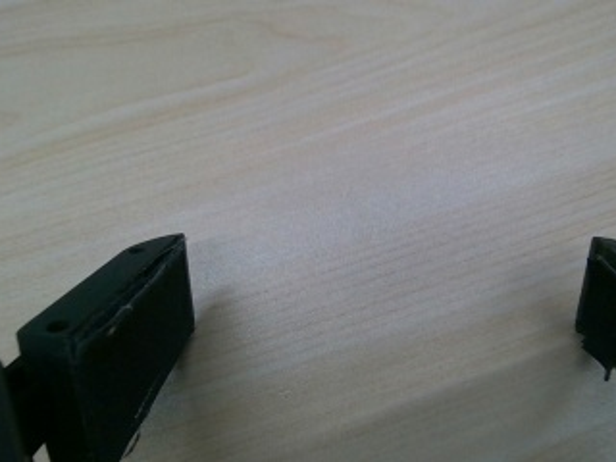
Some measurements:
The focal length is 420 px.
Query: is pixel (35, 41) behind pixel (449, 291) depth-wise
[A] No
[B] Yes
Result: B
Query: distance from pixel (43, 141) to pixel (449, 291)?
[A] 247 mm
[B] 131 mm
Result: B
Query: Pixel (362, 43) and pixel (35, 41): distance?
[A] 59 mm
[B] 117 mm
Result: B
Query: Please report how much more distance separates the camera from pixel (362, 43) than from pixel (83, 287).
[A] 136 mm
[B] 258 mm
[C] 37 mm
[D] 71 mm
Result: D
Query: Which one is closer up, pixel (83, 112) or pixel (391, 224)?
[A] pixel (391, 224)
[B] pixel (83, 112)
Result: A
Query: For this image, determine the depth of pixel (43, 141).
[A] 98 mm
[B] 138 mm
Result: B
